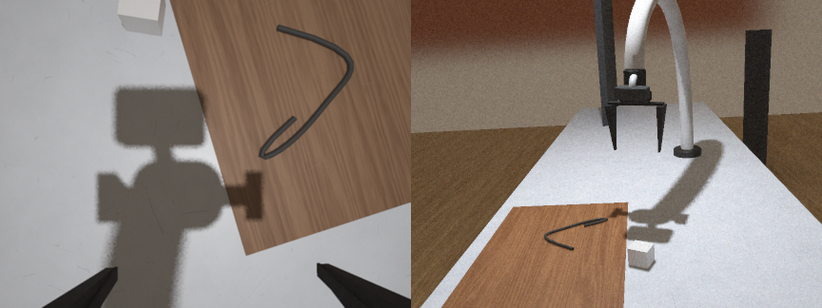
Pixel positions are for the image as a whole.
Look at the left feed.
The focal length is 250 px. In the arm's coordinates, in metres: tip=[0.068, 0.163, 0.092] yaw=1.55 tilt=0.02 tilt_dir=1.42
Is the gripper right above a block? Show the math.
Block: pixel (142, 16)
Where the gripper would land: (203, 206)
Offset right in the image ≈ -0.056 m
Offset up in the image ≈ 0.180 m
Image right, in the arm's axes = (cos(yaw), sin(yaw)) = (cos(1.55), sin(1.55)) = (0.021, 1.000)
Image up, in the arm's axes = (-sin(yaw), cos(yaw)) = (-1.000, 0.021)
Move = offset right · image right + offset up · image up = -0.056 · (0.021, 1.000) + 0.180 · (-1.000, 0.021) = (-0.181, -0.052) m
Goal = tip + move = (0.068, 0.163) + (-0.181, -0.052) = (-0.113, 0.111) m
Distance to move = √((-0.181)² + (-0.052)²) = 0.188 m
Lined up (within 0.02 m)? 0.188 ≥ 0.02, so no
